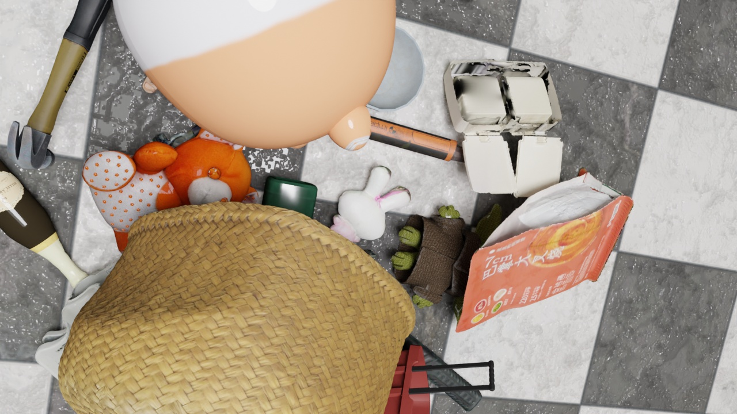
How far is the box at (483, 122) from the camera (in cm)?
68.2
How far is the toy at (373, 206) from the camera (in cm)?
68.5
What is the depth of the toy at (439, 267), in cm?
69.9
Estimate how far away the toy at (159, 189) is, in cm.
59.8
